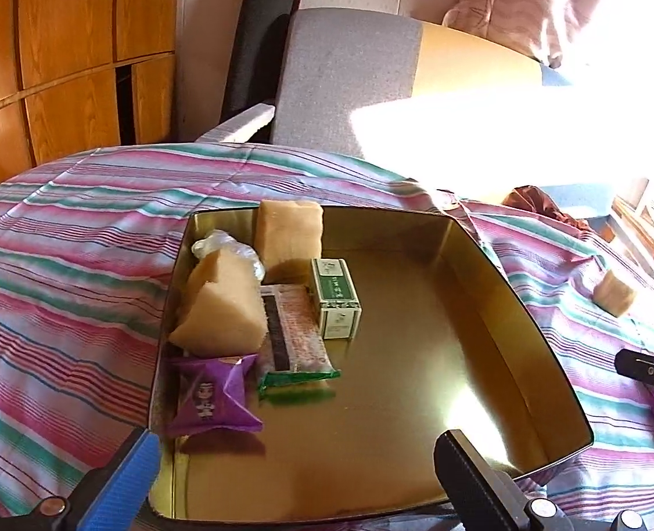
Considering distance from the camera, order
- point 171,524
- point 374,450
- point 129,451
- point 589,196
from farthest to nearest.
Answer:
1. point 589,196
2. point 374,450
3. point 171,524
4. point 129,451

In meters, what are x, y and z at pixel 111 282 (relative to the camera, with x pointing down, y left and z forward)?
(0.009, 0.209, 0.304)

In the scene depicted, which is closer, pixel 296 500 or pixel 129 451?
pixel 129 451

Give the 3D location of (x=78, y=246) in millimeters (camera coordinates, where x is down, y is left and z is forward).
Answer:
(-35, 284, 341)

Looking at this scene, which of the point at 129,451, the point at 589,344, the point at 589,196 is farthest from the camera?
the point at 589,196

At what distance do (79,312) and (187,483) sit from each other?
0.195m

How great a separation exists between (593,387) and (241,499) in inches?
13.83

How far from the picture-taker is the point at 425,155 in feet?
3.278

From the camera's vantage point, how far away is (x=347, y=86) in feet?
3.114

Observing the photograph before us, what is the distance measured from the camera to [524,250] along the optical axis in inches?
18.62

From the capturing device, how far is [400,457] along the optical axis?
20.7 centimetres

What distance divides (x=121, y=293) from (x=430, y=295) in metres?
0.298

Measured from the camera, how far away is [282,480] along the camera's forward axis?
18.4 centimetres

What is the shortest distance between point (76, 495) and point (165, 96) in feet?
4.653

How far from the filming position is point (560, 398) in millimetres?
213

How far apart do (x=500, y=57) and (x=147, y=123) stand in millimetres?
1149

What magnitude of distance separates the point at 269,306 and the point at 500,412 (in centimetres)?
20.5

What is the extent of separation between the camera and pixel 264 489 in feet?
0.581

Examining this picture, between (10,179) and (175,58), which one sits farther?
(175,58)

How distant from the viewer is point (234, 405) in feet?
0.609

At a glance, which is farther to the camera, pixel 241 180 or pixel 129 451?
pixel 241 180

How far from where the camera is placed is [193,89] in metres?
1.235

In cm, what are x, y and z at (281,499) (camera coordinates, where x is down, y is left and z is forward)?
(13.5, 2.4, 17.4)
